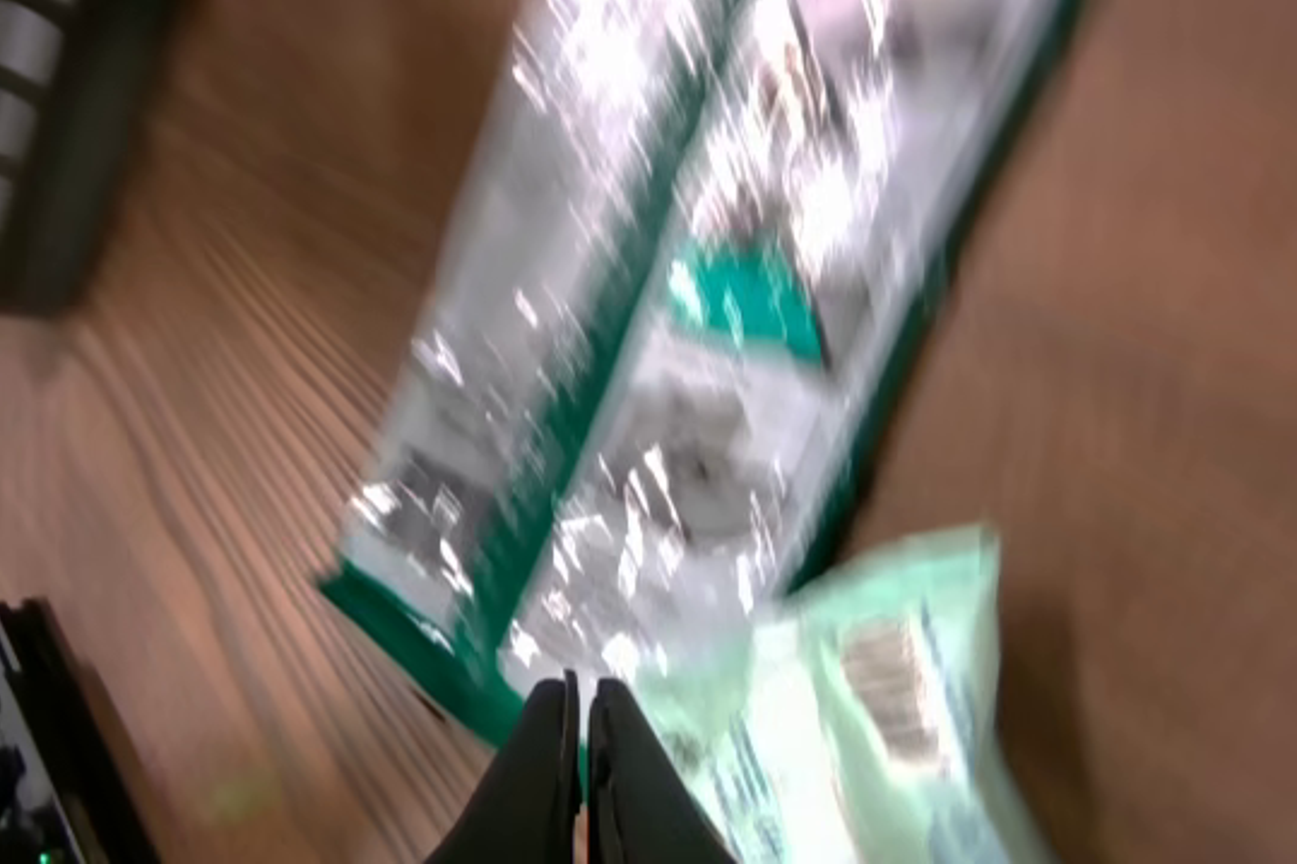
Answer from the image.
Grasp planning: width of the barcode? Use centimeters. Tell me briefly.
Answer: About 1.5cm.
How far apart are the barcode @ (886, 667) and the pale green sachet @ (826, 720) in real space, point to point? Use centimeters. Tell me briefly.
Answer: ~1.8cm
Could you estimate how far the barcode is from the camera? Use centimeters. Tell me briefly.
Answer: Roughly 15.6cm.
